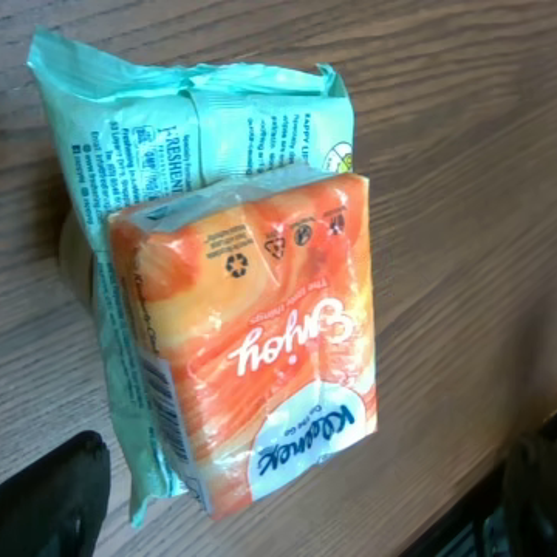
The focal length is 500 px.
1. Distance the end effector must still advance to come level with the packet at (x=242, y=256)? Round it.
2cm
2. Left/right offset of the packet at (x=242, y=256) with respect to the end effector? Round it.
1cm to the left
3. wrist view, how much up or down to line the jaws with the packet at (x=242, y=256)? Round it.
3cm up
